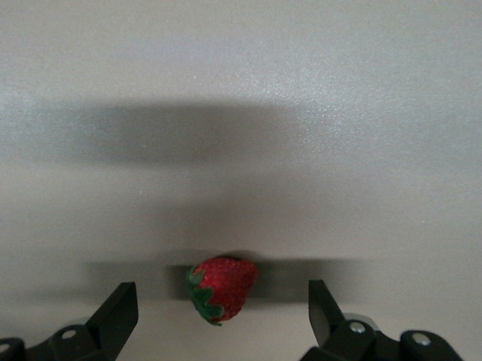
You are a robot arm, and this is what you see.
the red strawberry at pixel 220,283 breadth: 3.6 cm
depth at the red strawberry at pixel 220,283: 14.1 cm
